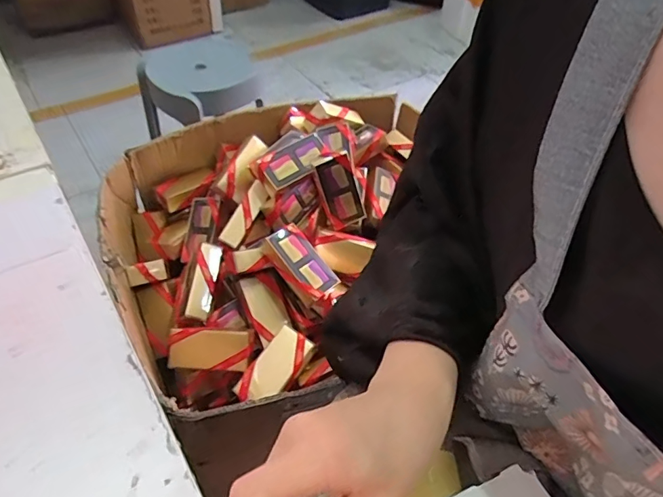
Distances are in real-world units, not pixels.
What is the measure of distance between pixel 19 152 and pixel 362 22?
219.3 cm

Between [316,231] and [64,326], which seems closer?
[64,326]

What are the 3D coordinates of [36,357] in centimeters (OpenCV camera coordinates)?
(-20.2, 7.5, 31.9)

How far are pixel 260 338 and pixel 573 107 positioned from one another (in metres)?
0.571

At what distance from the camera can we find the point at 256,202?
73.9 cm

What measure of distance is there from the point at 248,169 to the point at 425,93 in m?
1.477

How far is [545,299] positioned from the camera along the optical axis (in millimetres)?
242

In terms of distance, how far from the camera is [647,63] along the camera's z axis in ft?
0.618

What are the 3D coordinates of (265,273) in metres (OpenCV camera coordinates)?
(-0.103, 0.039, 0.722)

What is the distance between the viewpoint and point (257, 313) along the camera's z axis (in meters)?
0.720

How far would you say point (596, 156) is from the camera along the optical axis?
0.206m

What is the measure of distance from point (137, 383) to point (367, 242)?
47.8 centimetres

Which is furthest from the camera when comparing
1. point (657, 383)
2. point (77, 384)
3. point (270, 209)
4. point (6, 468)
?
point (270, 209)

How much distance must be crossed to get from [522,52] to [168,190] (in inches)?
27.74

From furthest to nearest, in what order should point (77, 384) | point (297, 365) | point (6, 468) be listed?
point (297, 365), point (77, 384), point (6, 468)

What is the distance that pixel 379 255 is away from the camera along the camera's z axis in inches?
17.89

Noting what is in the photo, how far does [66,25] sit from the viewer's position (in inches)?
85.29

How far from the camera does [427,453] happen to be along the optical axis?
0.814 ft

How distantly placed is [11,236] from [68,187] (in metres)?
1.218

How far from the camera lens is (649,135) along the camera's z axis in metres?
0.191

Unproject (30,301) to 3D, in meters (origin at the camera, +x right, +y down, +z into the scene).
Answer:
(-0.226, 0.040, 0.349)

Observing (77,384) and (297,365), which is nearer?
(77,384)

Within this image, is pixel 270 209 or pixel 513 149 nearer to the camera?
pixel 513 149
